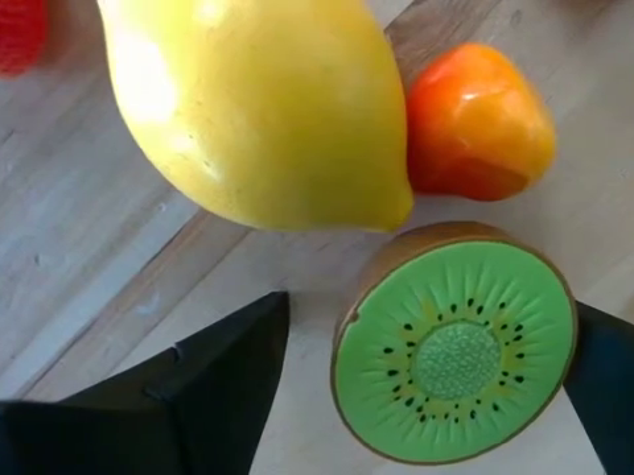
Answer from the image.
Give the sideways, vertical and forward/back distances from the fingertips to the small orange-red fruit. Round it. 1 cm to the right, then 5 cm up, then 2 cm back.
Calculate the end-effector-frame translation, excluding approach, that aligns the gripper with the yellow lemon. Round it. 2 cm to the left, then 5 cm up.
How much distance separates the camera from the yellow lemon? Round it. 5 cm.
